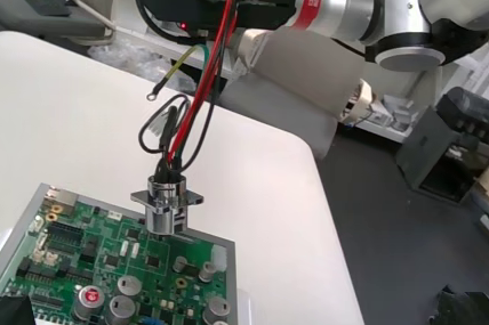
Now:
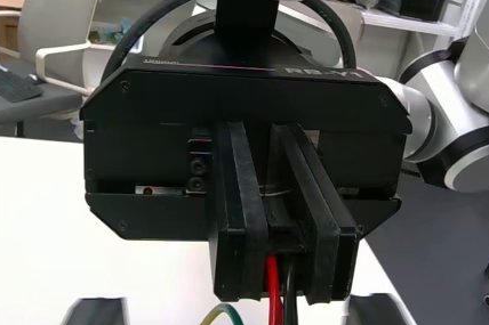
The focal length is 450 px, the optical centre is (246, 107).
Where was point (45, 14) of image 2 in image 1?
out of view
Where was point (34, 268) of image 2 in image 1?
[33, 148]
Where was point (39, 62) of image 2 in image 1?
out of view
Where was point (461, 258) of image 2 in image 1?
[419, 276]
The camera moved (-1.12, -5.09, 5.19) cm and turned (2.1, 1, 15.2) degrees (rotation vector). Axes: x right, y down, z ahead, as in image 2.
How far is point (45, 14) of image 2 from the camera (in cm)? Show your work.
Same point in image 1: out of view, so can't triangulate
Depth by eye ~ 179.1 cm
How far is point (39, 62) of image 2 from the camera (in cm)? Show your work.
Same point in image 1: out of view, so can't triangulate
Depth by eye ~ 158.8 cm
